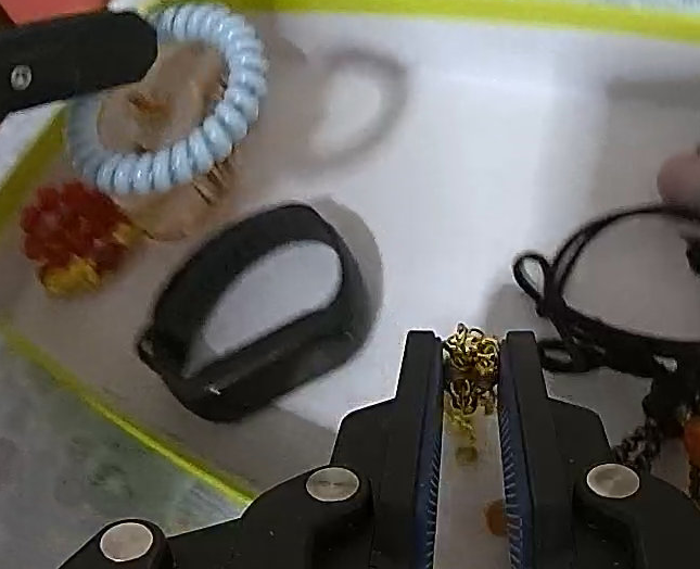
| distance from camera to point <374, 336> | 18 cm. |
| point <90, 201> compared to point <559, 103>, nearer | Point <559, 103>. |
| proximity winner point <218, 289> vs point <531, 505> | Point <531, 505>. |
